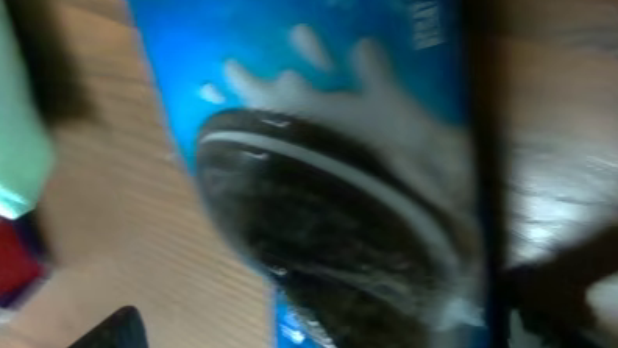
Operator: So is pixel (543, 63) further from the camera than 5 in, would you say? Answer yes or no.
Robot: No.
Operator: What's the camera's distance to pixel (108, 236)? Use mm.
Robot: About 182 mm.
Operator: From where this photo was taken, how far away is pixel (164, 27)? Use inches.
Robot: About 3.2 in.
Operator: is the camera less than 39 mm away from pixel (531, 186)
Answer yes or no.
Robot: No.
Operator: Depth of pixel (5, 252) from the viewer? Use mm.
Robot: About 210 mm.
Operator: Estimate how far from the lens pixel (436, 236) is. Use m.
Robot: About 0.076 m.
